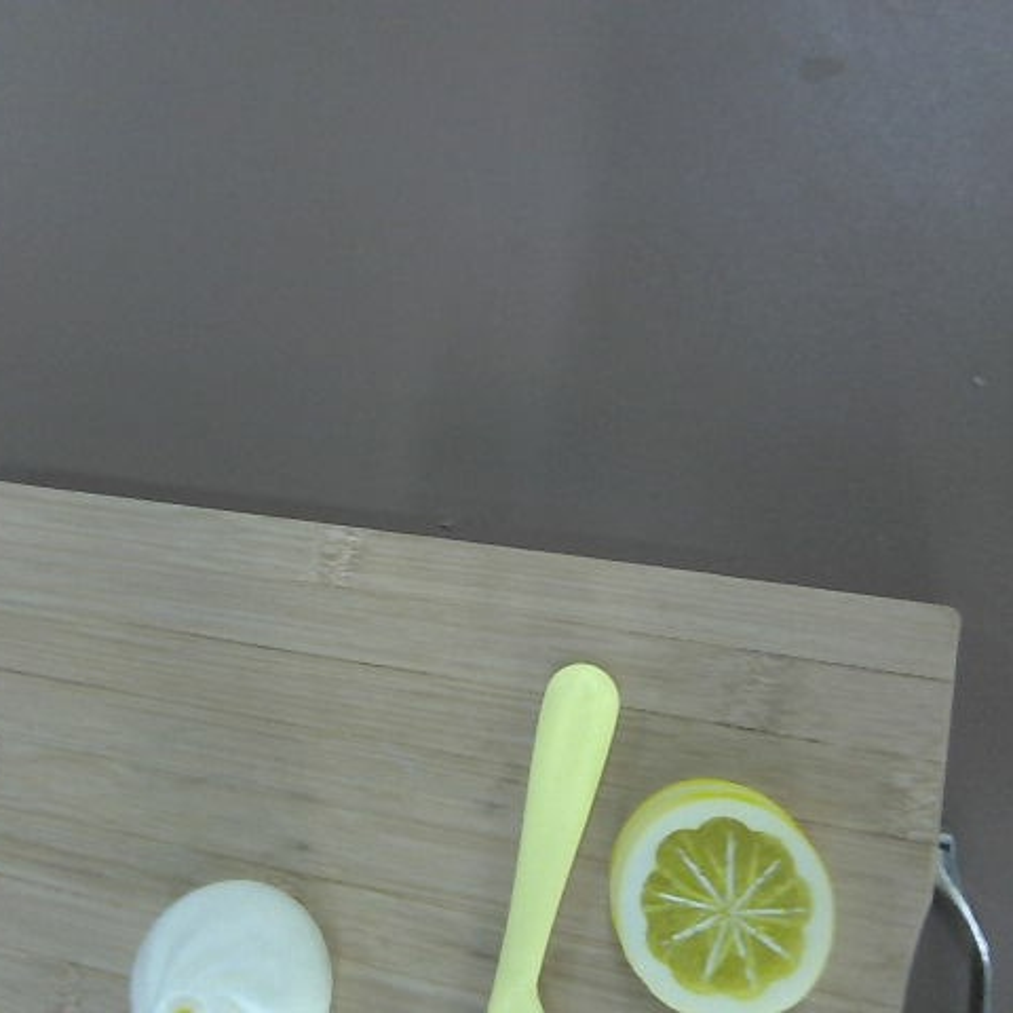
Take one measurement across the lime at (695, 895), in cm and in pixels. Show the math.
Real size ~ 5.9 cm
Endpoints: (610, 895), (832, 895)
Size in pixels = 832 - 610 = 222 px
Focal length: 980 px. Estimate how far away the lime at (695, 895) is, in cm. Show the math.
Depth = focal length * real size / size in pixels = 980 * 5.9 / 222 = 26.0 cm
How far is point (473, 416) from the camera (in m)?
0.326
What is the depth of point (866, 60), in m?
0.310
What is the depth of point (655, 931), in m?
0.267
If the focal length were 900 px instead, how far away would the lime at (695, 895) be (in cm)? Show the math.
Depth = focal length * real size / size in pixels = 900 * 5.9 / 222 = 23.9 cm
